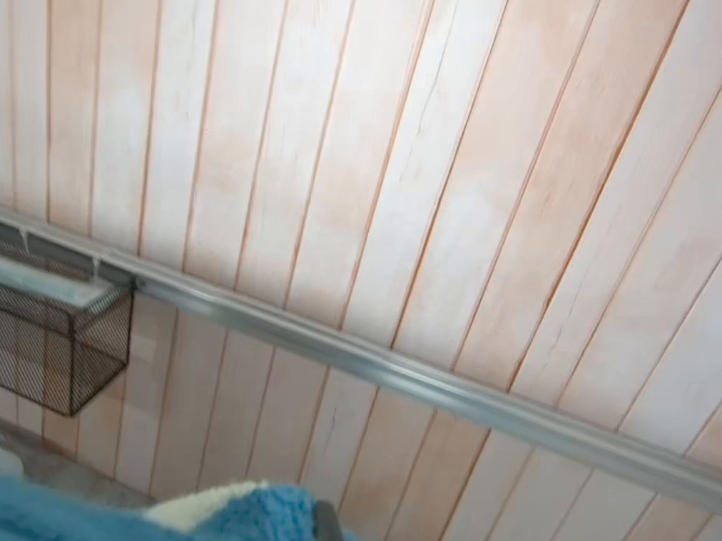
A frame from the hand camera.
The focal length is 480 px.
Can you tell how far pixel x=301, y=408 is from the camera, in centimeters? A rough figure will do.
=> 64 cm
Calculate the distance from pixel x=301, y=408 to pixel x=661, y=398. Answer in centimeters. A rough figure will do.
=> 41 cm
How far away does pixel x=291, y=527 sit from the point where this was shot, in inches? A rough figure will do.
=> 3 in
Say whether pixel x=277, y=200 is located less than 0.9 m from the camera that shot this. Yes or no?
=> yes
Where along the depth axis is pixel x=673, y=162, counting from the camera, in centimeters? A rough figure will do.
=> 48 cm
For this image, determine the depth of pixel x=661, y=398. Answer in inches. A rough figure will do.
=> 22 in
